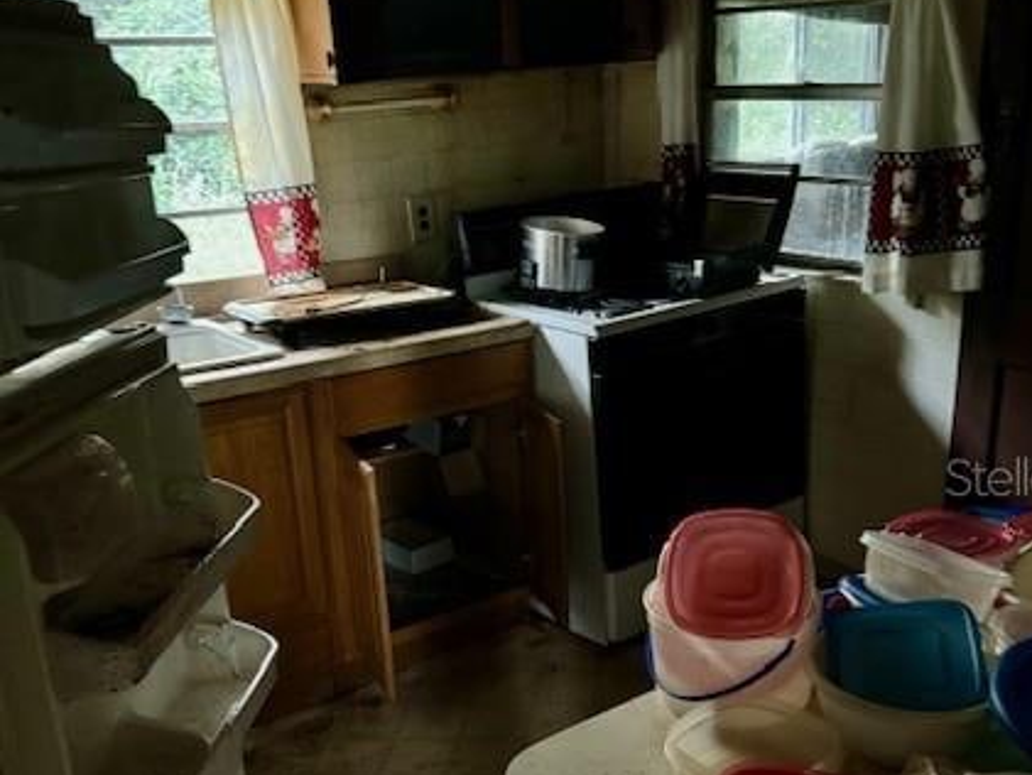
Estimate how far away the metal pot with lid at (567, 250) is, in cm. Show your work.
Endpoints: (520, 237), (604, 237)
Real span ≈ 23.3 cm
Apparent span = 604 - 520 = 84 px
Focal length ≈ 1070 px
Depth = focal length * real span / apparent span = 1070 * 23.3 / 84 = 296.8 cm
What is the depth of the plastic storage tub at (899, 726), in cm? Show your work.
Endpoints: (814, 692), (981, 729)
Real span ≈ 16.0 cm
Apparent span = sqrt((981 - 814)^2 + (729 - 692)^2) = 171 px
Depth = focal length * real span / apparent span = 1070 * 16.0 / 171 = 100.1 cm
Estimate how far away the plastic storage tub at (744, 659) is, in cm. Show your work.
Endpoints: (647, 641), (815, 641)
Real span ≈ 17.2 cm
Apparent span = 815 - 647 = 168 px
Depth = focal length * real span / apparent span = 1070 * 17.2 / 168 = 109.5 cm
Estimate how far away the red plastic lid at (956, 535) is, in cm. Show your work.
Endpoints: (898, 517), (1009, 550)
Real span ≈ 14.6 cm
Apparent span = sqrt((1009 - 898)^2 + (550 - 517)^2) = 116 px
Depth = focal length * real span / apparent span = 1070 * 14.6 / 116 = 134.7 cm
